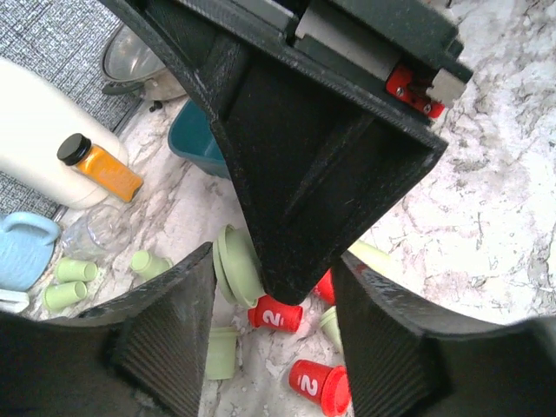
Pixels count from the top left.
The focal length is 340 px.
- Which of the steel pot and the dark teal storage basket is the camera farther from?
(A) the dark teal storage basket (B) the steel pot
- B
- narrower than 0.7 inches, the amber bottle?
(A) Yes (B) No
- B
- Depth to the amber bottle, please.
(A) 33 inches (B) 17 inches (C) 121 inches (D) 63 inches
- B
